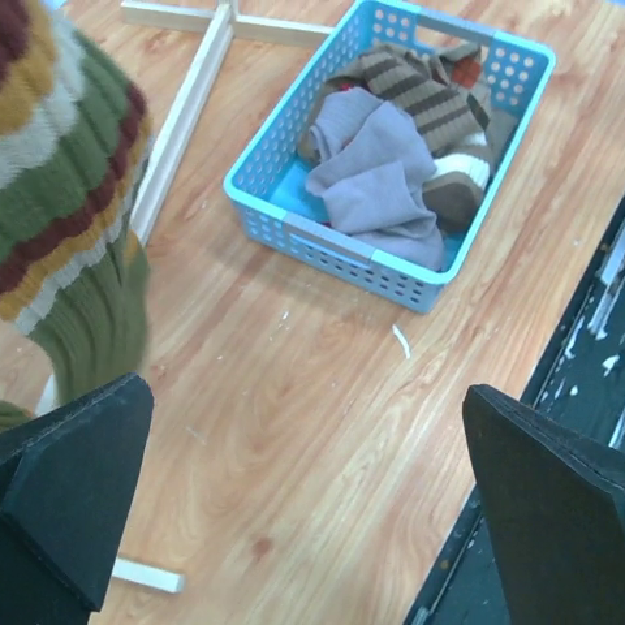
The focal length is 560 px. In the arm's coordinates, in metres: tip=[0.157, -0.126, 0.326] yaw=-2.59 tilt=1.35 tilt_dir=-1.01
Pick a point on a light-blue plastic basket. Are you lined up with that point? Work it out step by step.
Light-blue plastic basket: at (283, 215)
Spot straight below the gripper: (323, 531)
Offset right in the picture: about -0.032 m
Offset up in the picture: about 0.234 m
Picture right, in the arm's axes = (cos(yaw), sin(yaw)) = (cos(-2.59), sin(-2.59)) = (-0.852, -0.524)
Picture up, in the arm's axes = (-sin(yaw), cos(yaw)) = (0.524, -0.852)
Move = offset right * picture right + offset up * picture up = -0.032 * (-0.852, -0.524) + 0.234 * (0.524, -0.852) = (0.150, -0.183) m
New position = tip + move = (0.157, -0.126) + (0.150, -0.183) = (0.307, -0.309) m
Distance to move = sqrt(0.150^2 + (-0.183)^2) = 0.237 m
Lined up (within 0.02 m)? 0.237 >= 0.02, so no
